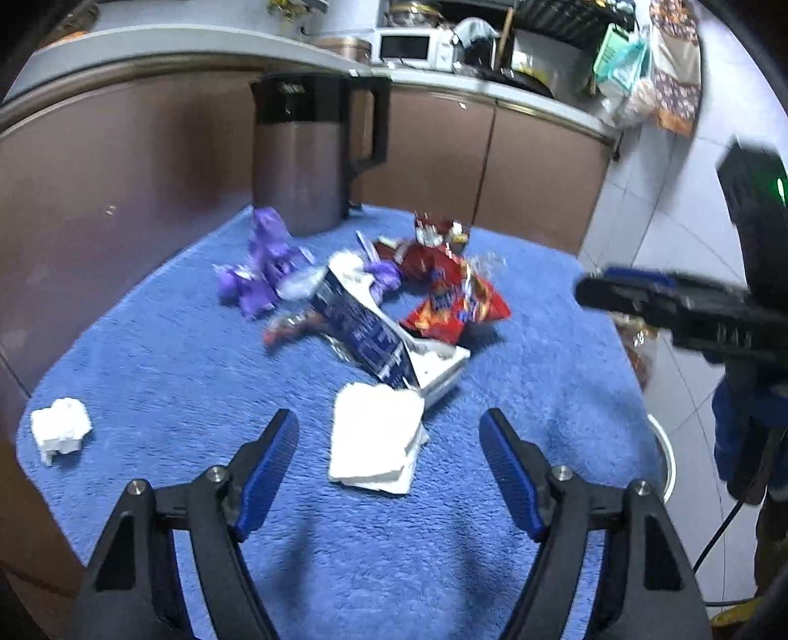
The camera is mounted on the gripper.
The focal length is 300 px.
Test: the white tissue at (378, 434) width greater than 4 cm? Answer yes or no.
yes

Estimate depth: the white tissue at (378, 434). I need it in cm.
16.4 cm from the camera.

Please give distance of the blue towel at (176, 381) from the kettle at (305, 170). I need it in cm.
I'd say 30.1 cm.

